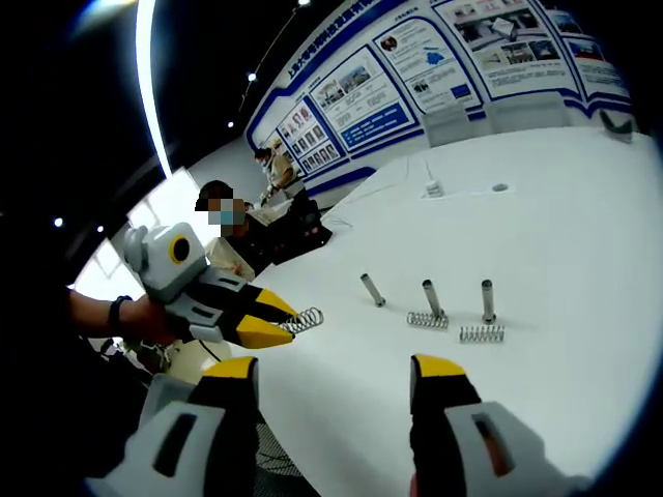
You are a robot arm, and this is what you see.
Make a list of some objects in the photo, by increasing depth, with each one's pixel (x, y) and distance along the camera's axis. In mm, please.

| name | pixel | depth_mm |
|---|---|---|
| metal pin | [489, 316] | 185 |
| metal pin | [428, 287] | 217 |
| metal pin | [379, 300] | 312 |
| black bag | [300, 231] | 675 |

